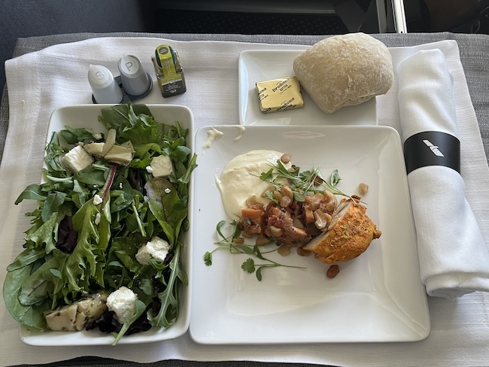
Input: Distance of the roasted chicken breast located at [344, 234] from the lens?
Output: 21.3 inches
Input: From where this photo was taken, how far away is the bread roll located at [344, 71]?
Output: 23.6 inches
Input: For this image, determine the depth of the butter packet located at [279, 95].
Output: 24.6 inches
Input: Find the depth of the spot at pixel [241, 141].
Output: 23.9 inches
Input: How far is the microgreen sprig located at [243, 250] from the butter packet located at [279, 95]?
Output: 6.3 inches
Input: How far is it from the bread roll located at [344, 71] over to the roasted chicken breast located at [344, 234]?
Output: 6.2 inches
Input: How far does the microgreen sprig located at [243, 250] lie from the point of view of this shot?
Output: 22.2 inches
